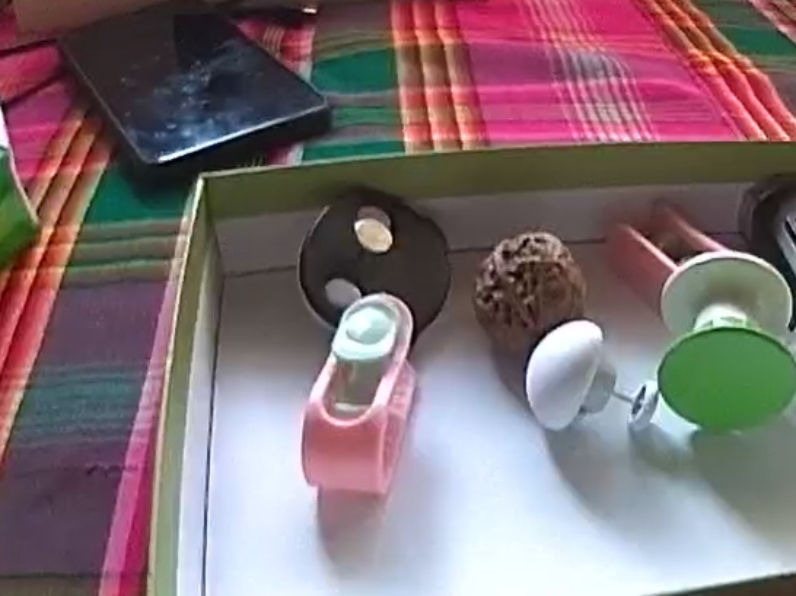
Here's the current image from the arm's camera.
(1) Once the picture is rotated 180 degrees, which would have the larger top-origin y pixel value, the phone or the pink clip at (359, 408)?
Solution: the phone
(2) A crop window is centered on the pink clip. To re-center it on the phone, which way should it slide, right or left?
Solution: left
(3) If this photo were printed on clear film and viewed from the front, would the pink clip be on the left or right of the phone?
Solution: right
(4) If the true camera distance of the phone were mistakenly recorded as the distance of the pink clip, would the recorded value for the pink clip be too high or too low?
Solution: too high
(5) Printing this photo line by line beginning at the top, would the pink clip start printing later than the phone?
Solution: yes
